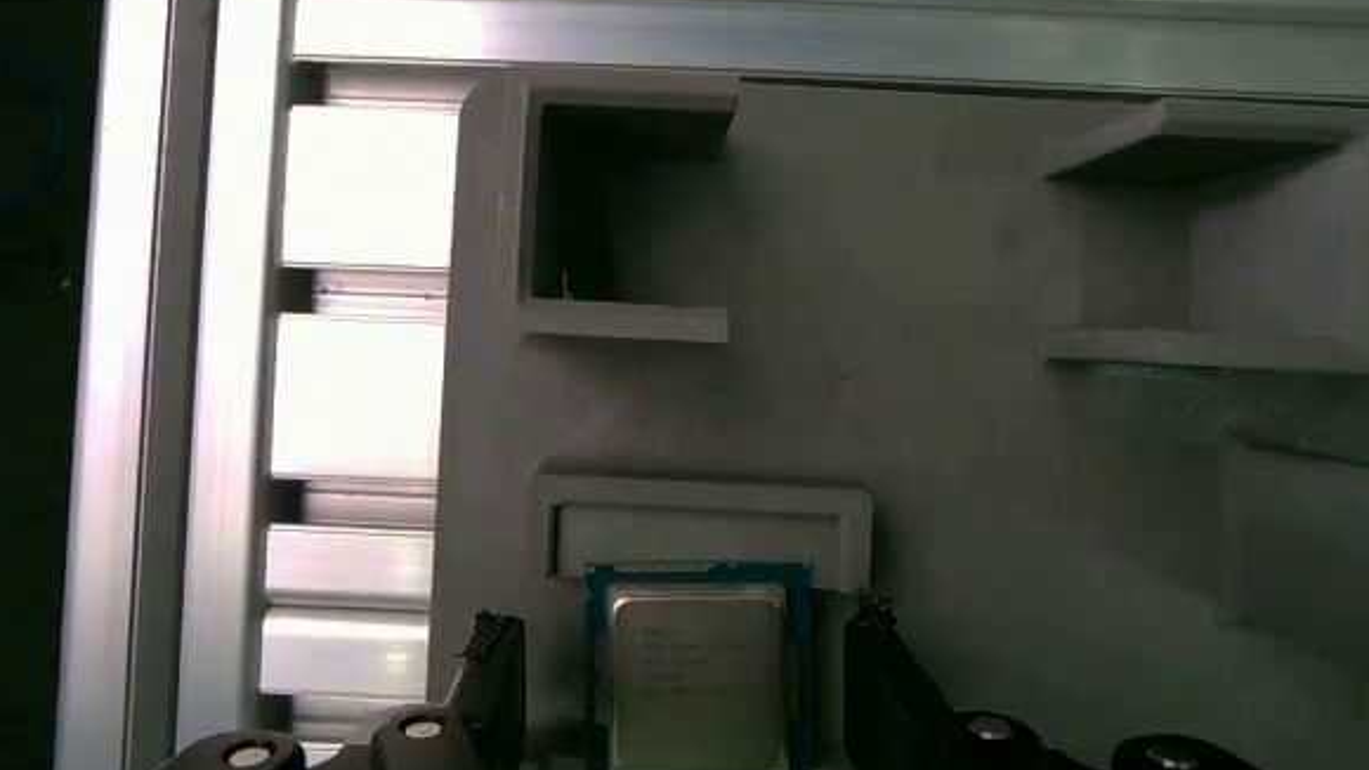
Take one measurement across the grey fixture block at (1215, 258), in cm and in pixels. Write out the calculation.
Real size ≈ 3.9 cm
Endpoints: (1211, 367), (1221, 102)
Size in pixels = √((1221 − 1211)² + (367 − 102)²) = 265 px
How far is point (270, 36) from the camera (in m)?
0.180
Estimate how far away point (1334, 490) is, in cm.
14.4
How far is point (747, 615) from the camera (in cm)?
15.3
